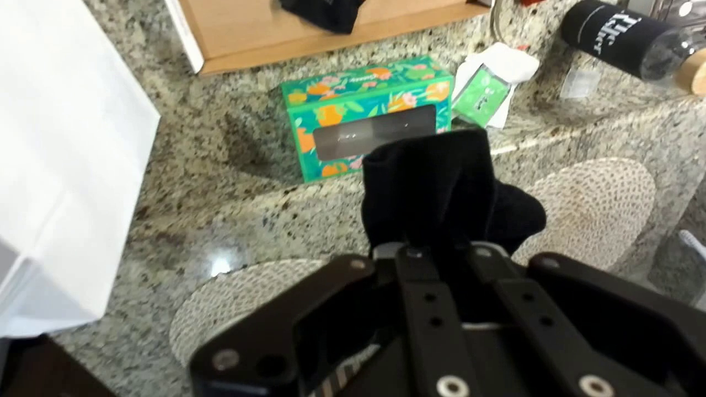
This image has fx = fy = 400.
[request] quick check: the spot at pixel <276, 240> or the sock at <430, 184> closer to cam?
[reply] sock at <430, 184>
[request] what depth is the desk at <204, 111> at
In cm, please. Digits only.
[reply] 58.3
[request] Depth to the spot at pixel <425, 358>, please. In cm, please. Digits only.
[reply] 7.5
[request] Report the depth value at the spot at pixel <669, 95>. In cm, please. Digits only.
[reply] 67.2
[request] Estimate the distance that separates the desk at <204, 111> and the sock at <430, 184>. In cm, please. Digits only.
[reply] 51.8
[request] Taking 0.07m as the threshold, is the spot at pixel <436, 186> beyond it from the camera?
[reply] yes
